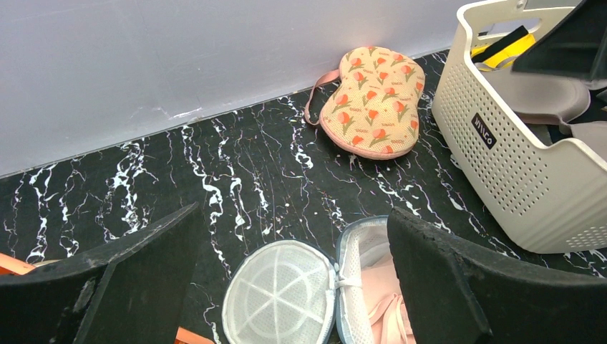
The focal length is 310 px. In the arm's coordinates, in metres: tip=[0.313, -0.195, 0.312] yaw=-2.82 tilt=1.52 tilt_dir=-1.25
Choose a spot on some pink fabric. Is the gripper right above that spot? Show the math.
Pink fabric: at (384, 302)
Spot straight below the gripper: (301, 326)
Gap right in the picture ≈ 0.105 m
Gap up in the picture ≈ 0.031 m
Picture right, in the arm's axes = (cos(yaw), sin(yaw)) = (cos(-2.82), sin(-2.82)) = (-0.949, -0.316)
Picture up, in the arm's axes = (-sin(yaw), cos(yaw)) = (0.316, -0.949)
Move = gap right × picture right + gap up × picture up = 0.105 × (-0.949, -0.316) + 0.031 × (0.316, -0.949) = (-0.090, -0.063) m
New position = tip + move = (0.313, -0.195) + (-0.090, -0.063) = (0.223, -0.258) m
Distance to move = √((-0.090)² + (-0.063)²) = 0.110 m
Lined up (within 0.02 m)? 0.110 ≥ 0.02, so no
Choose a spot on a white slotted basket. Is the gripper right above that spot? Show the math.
White slotted basket: at (538, 183)
Spot straight below the gripper: (301, 326)
Gap right in the picture ≈ 0.290 m
Gap up in the picture ≈ 0.142 m
Picture right, in the arm's axes = (cos(yaw), sin(yaw)) = (cos(-2.82), sin(-2.82)) = (-0.949, -0.316)
Picture up, in the arm's axes = (-sin(yaw), cos(yaw)) = (0.316, -0.949)
Move = gap right × picture right + gap up × picture up = 0.290 × (-0.949, -0.316) + 0.142 × (0.316, -0.949) = (-0.230, -0.226) m
New position = tip + move = (0.313, -0.195) + (-0.230, -0.226) = (0.083, -0.421) m
Distance to move = √((-0.230)² + (-0.226)²) = 0.322 m
Lined up (within 0.02 m)? 0.322 ≥ 0.02, so no
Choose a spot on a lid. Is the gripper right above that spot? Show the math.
Lid: at (279, 301)
Spot straight below the gripper: (301, 326)
Gap right in the picture ≈ -0.027 m
Gap up in the picture ≈ 0.029 m
Picture right, in the arm's axes = (cos(yaw), sin(yaw)) = (cos(-2.82), sin(-2.82)) = (-0.949, -0.316)
Picture up, in the arm's axes = (-sin(yaw), cos(yaw)) = (0.316, -0.949)
Move = gap right × picture right + gap up × picture up = -0.027 × (-0.949, -0.316) + 0.029 × (0.316, -0.949) = (0.035, -0.019) m
New position = tip + move = (0.313, -0.195) + (0.035, -0.019) = (0.348, -0.214) m
Distance to move = √(0.035² + (-0.019)²) = 0.040 m
Lined up (within 0.02 m)? 0.040 ≥ 0.02, so no
